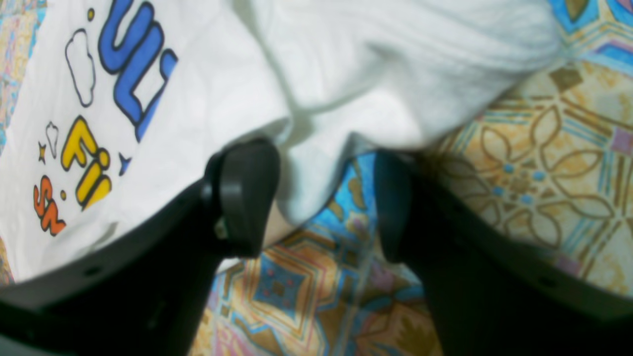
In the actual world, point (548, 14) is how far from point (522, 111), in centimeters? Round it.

3 centimeters

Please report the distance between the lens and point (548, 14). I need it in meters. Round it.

0.08 meters

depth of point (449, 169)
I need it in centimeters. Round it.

10 centimeters

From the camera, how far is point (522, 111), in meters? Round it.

0.09 meters

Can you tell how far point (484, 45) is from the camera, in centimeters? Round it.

8 centimeters

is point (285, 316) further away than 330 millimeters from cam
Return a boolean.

false

